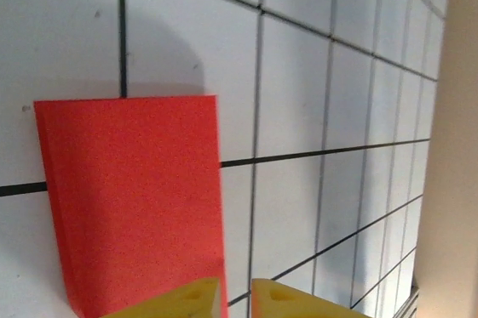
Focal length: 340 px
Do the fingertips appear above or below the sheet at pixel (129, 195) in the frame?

below

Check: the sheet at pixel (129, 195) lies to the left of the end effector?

yes

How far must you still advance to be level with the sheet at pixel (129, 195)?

65 mm

